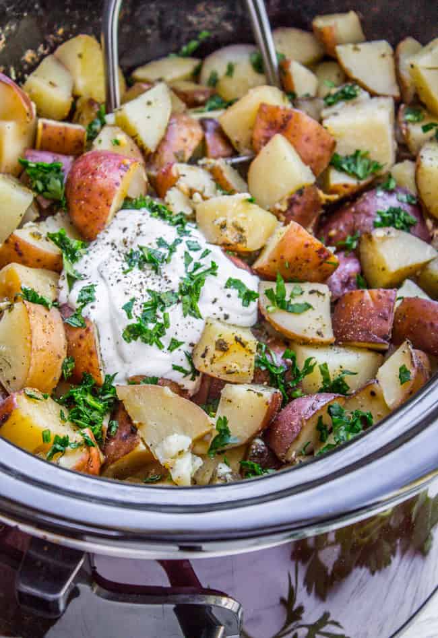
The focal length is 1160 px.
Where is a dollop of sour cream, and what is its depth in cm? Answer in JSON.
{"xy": [144, 279], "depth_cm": 47.0}
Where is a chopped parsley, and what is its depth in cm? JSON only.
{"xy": [356, 164], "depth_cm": 51.9}
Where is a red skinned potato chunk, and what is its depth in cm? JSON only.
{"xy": [367, 215], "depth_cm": 50.3}
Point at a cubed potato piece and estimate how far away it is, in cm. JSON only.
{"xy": [295, 257], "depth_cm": 47.6}
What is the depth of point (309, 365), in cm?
45.8
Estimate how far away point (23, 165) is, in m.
0.49
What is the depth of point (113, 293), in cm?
46.3
